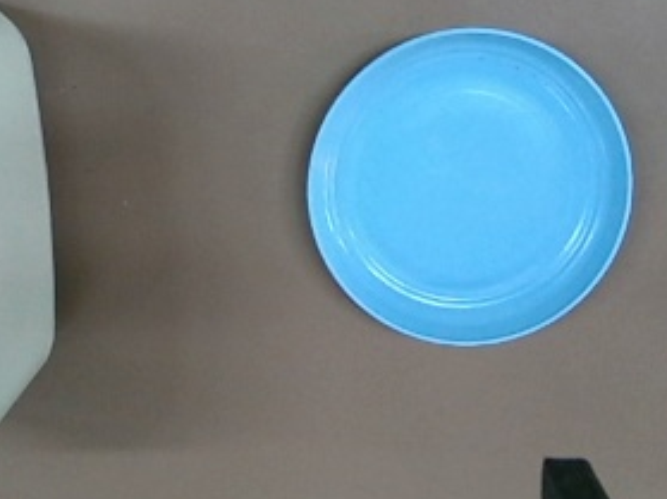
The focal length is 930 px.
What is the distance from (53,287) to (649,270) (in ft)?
1.26

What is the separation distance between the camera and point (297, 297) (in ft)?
1.99

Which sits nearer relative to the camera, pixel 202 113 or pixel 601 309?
pixel 202 113

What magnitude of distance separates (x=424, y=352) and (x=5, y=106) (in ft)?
0.99

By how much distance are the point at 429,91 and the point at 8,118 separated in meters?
0.25

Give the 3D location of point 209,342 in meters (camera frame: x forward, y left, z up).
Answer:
(0.615, 0.081, -0.059)

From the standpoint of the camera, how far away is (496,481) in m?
0.65

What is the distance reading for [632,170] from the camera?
58.6 centimetres

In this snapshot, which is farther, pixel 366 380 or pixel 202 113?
pixel 366 380

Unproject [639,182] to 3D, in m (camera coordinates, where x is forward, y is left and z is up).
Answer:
(0.588, -0.194, 0.043)

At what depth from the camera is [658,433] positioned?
2.086 ft

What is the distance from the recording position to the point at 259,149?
1.900ft

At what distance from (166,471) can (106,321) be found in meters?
0.11

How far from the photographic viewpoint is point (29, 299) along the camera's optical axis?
20.97 inches

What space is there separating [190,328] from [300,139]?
143 millimetres

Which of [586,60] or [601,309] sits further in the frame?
[601,309]

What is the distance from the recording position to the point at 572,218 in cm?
58.5

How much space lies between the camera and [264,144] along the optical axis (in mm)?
578

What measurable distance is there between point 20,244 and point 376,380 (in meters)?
0.24

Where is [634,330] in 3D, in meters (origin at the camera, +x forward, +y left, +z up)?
(0.616, -0.197, -0.052)

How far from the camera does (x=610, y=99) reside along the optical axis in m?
0.57
